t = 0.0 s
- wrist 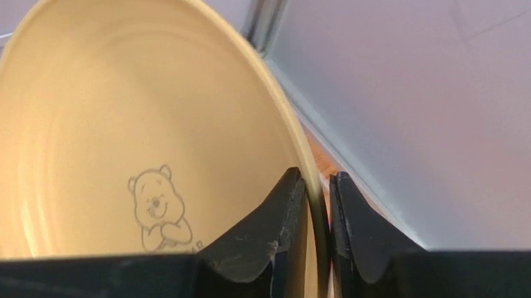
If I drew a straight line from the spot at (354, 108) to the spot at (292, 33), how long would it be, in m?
0.120
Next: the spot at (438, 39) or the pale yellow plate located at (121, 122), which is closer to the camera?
pale yellow plate located at (121, 122)
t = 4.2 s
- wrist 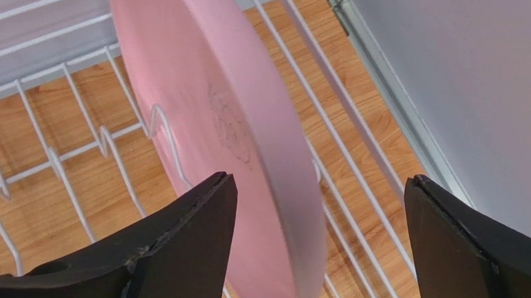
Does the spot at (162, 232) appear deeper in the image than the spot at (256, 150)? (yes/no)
No.
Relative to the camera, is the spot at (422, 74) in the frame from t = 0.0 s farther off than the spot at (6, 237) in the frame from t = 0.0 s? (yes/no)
Yes.
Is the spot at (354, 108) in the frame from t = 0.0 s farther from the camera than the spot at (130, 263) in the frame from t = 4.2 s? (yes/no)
Yes.
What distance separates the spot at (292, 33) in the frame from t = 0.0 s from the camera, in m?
0.536
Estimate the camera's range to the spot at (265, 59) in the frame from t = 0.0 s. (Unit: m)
0.594
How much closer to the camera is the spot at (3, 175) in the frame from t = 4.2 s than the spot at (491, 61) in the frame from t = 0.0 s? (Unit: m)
0.050
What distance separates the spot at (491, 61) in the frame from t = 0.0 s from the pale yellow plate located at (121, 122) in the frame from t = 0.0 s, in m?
0.299
